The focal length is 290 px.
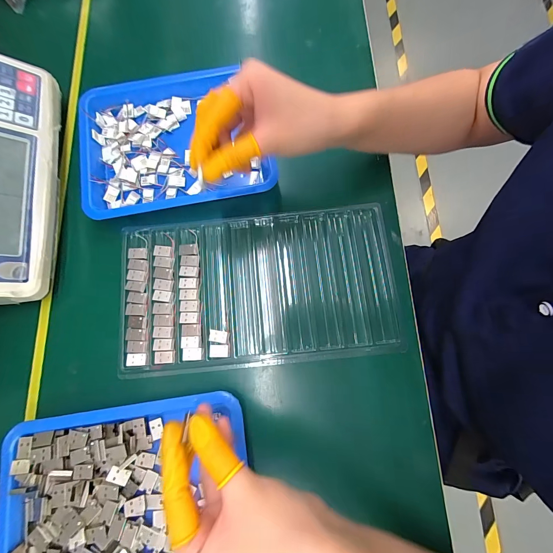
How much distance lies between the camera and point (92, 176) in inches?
12.98

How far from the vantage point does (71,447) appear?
0.884ft

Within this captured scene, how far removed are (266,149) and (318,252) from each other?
0.137 metres

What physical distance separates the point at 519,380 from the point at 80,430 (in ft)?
1.248

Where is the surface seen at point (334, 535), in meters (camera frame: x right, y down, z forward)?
(0.035, 0.156, 0.177)

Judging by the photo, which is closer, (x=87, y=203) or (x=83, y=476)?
(x=83, y=476)

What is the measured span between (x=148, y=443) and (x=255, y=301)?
0.555 ft

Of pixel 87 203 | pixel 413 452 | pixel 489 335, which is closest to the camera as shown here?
pixel 489 335

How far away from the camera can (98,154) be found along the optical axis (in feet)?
1.140

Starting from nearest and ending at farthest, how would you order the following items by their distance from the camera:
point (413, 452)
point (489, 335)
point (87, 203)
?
1. point (489, 335)
2. point (413, 452)
3. point (87, 203)

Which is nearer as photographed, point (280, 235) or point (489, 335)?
point (489, 335)

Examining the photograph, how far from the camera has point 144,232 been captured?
331 mm

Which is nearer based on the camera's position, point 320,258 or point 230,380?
point 230,380

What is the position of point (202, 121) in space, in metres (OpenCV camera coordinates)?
(-0.057, -0.118, 0.224)

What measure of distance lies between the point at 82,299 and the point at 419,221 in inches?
44.30

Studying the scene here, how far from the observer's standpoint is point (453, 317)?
316mm

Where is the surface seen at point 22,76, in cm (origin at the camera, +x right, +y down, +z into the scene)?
(-28.7, -22.6, 33.2)

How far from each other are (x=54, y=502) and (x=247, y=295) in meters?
0.251

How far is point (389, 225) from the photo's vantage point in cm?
33.2

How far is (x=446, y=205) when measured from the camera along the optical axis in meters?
1.092

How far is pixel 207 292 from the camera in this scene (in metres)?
0.316

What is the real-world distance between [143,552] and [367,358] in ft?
0.873

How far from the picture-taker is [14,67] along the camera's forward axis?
0.330m
